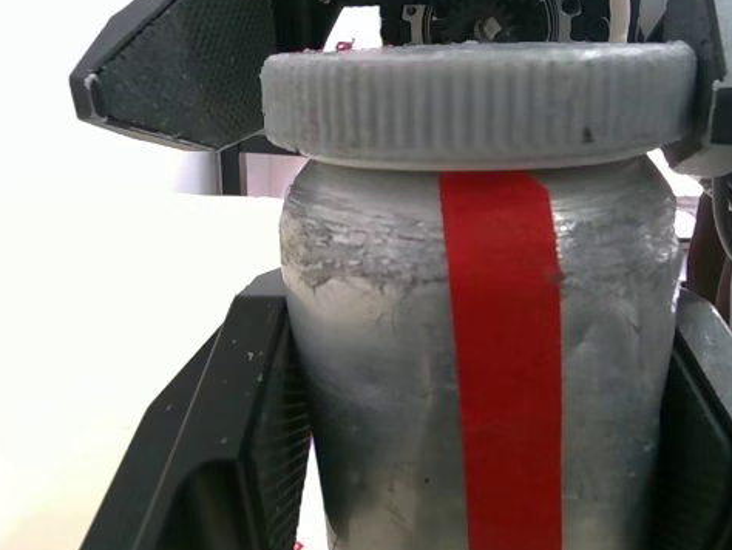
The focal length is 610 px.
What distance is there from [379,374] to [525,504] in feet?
0.07

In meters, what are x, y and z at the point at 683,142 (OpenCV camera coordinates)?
(0.034, -0.014, 0.062)

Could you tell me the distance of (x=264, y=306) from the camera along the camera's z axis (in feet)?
0.25

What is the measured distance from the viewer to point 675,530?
0.07 meters

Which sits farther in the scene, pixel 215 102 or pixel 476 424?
pixel 215 102

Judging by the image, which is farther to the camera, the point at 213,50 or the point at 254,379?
the point at 213,50

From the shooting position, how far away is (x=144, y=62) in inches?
3.26

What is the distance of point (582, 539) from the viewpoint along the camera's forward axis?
0.215 ft

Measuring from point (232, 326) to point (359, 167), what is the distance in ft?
0.09

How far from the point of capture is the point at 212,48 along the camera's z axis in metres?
0.10

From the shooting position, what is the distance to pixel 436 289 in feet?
0.19

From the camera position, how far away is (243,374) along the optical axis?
68 millimetres

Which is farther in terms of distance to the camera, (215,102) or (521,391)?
(215,102)

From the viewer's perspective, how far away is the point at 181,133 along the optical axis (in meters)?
0.09

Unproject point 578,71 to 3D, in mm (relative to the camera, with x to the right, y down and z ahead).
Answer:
(19, -19, 54)

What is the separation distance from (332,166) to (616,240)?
0.03 metres

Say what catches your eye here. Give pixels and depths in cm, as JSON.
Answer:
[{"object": "jar", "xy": [382, 380], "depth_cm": 6.4}]

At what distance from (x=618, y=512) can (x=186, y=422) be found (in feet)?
0.16
